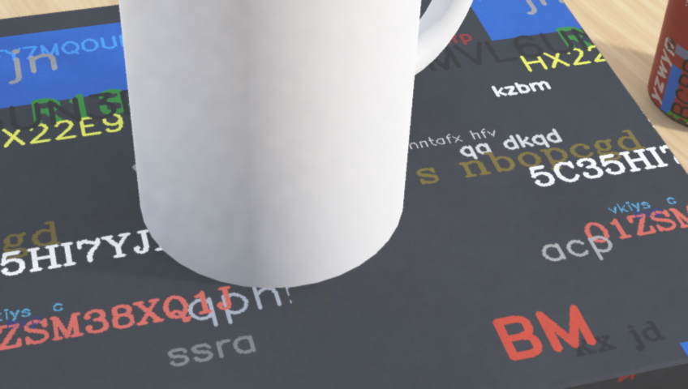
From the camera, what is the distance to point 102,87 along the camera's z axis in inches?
14.17

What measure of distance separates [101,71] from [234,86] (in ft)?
0.376

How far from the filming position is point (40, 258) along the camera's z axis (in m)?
0.308

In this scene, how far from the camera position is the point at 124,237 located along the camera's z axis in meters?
0.314

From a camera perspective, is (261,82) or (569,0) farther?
(569,0)

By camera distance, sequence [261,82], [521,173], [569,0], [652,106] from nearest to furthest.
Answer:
[261,82] → [521,173] → [652,106] → [569,0]

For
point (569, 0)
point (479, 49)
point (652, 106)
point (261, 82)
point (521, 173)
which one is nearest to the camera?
point (261, 82)

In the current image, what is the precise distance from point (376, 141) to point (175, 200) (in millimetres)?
50

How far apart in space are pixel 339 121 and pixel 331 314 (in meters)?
0.051

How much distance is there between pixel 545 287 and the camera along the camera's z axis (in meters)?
0.307

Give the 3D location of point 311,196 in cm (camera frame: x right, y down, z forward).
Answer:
(-0.8, 0.0, 28.5)

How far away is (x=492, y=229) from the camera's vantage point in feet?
1.054

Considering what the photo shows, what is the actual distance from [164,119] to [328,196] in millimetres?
42

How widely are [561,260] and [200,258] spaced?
9.0 cm

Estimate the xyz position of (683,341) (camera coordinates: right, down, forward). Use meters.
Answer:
(0.080, 0.035, 0.295)

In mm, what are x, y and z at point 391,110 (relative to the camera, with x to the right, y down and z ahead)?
(11, -19, 285)

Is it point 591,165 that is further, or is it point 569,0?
point 569,0

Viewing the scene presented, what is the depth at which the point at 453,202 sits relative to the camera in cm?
32.8

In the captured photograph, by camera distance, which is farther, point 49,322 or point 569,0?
point 569,0

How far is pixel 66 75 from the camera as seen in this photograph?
14.31 inches

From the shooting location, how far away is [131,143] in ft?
1.121

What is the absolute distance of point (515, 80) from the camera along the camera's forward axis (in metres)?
0.369

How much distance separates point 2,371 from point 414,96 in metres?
0.144
